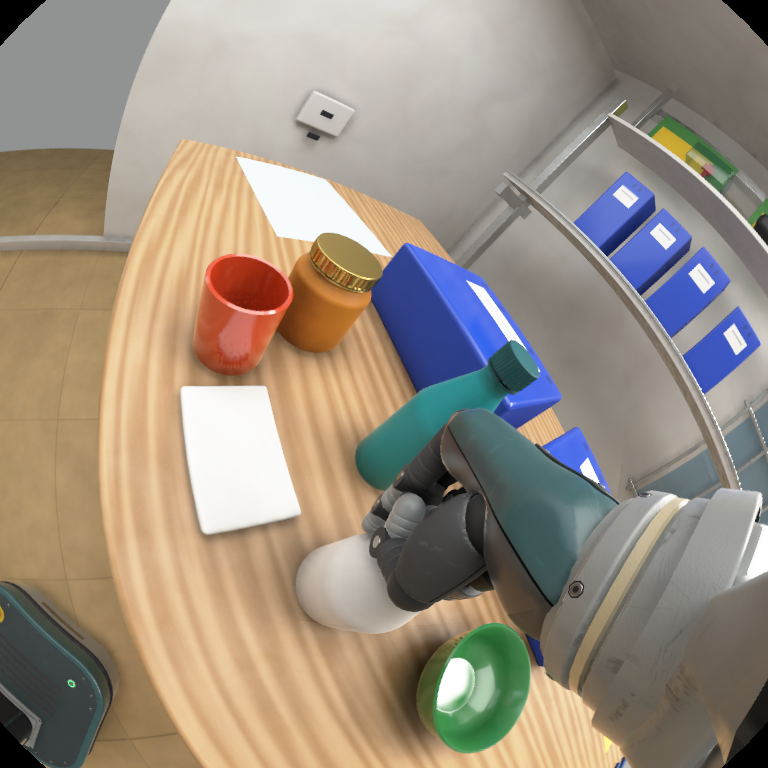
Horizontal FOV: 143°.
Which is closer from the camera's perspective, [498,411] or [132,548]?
[132,548]

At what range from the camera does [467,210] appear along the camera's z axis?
69.81 inches

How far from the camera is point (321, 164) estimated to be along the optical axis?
1.199m

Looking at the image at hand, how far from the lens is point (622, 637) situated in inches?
1.17

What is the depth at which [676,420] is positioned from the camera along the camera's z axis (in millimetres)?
1027

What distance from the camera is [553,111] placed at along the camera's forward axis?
1.149m

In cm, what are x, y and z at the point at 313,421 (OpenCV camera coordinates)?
(-6.7, 3.6, 28.8)

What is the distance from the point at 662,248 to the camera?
2.318ft

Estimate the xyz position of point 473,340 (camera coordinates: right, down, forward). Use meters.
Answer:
(0.102, -0.050, 0.339)

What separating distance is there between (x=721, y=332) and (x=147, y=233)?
147.6 cm

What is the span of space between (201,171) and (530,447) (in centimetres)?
68.0

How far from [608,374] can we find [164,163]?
2349 millimetres

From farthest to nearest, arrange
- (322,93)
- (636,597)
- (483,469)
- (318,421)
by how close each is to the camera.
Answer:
(322,93) → (318,421) → (483,469) → (636,597)

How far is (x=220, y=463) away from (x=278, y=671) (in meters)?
0.162

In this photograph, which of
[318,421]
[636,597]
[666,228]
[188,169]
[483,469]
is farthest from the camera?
[666,228]

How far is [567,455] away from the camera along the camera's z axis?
32.8 cm

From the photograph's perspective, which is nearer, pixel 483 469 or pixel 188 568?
pixel 483 469

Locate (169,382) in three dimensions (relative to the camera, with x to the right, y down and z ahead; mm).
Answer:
(-182, -1, 218)

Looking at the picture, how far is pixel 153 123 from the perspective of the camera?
65.9 cm

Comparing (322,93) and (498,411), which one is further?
(322,93)

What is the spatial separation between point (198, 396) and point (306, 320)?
0.130 m

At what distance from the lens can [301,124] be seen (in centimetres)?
97.7

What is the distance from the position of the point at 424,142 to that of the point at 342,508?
5.595 ft
